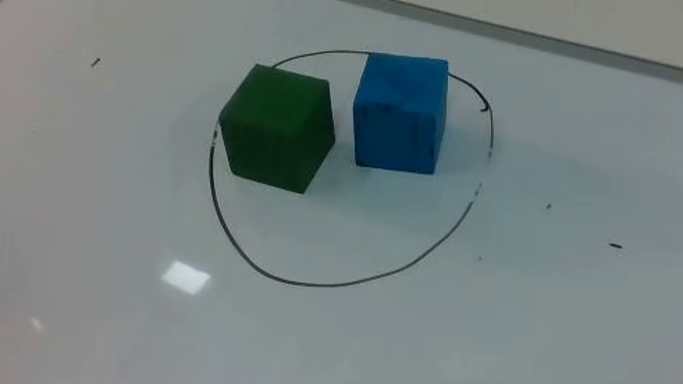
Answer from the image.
the blue cube at x=399, y=112 span across	5.2 cm
distance from the green cube at x=278, y=127 to the blue cube at x=399, y=112	6.8 cm
the green cube at x=278, y=127 camera distance	47.3 cm
